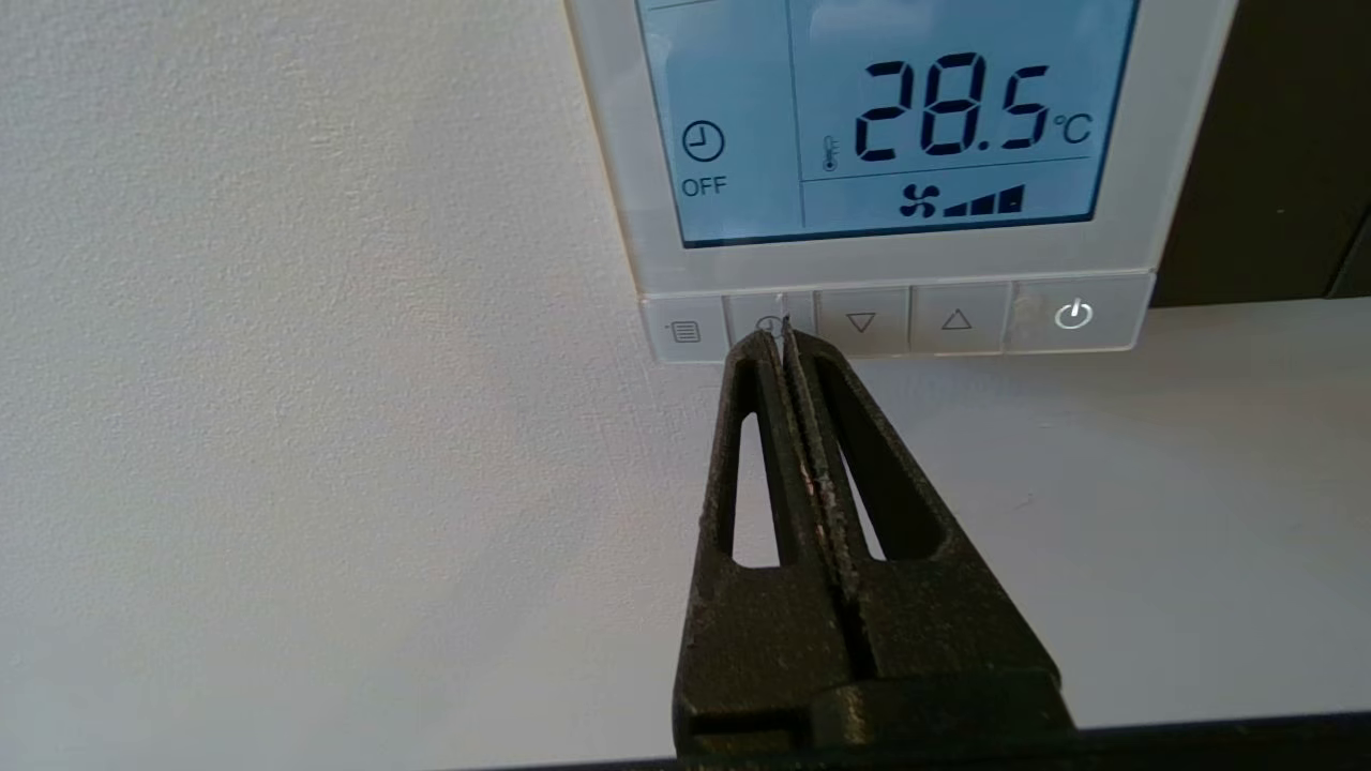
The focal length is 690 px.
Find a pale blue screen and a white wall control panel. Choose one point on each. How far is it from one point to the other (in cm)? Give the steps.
Pale blue screen: at (750, 64), depth ≈ 9.9 cm
White wall control panel: at (621, 160), depth ≈ 11.0 cm
Gap across the image ≈ 2.2 cm
Depth gap = 11.0 - 9.9 = 1.1 cm
Distance = √(gap across the image² + depth gap²) = √(2.2² + 1.1²) = 2.5 cm
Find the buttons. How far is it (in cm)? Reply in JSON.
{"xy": [953, 320], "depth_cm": 12.1}
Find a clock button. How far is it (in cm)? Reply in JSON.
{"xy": [766, 317], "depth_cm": 12.5}
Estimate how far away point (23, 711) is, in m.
0.294
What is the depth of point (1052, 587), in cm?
17.2
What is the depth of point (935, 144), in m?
0.102
